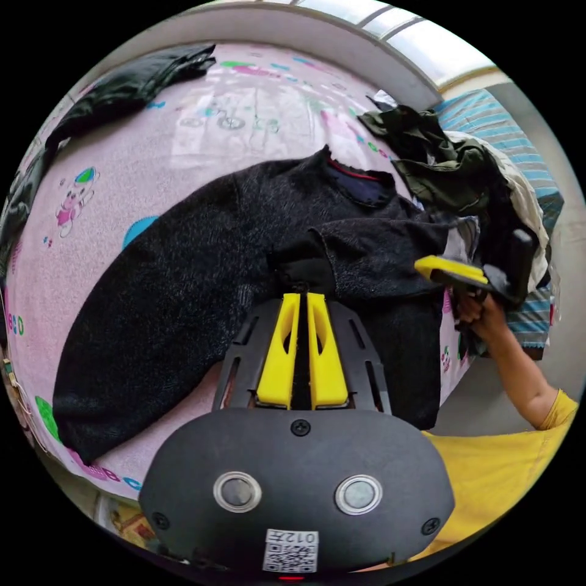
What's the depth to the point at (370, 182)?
321 mm.

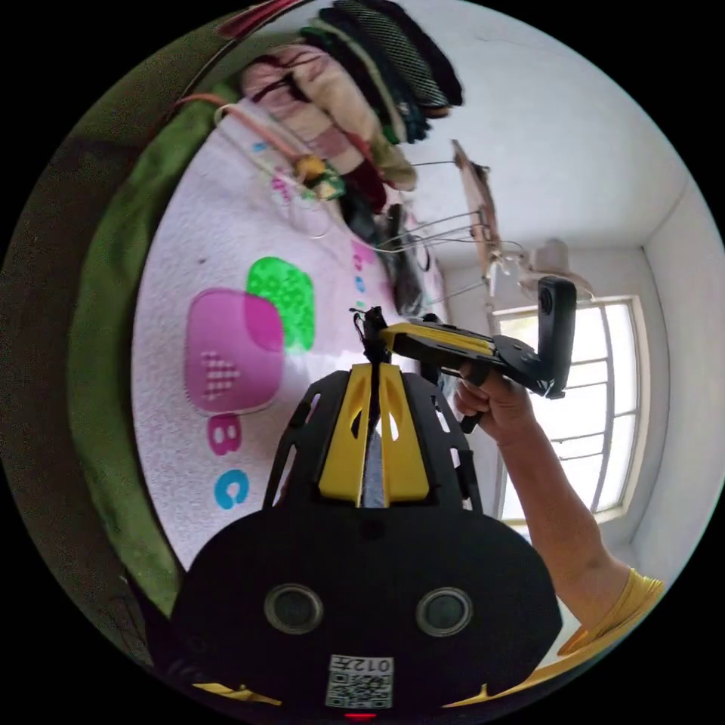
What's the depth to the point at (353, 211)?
445 mm.

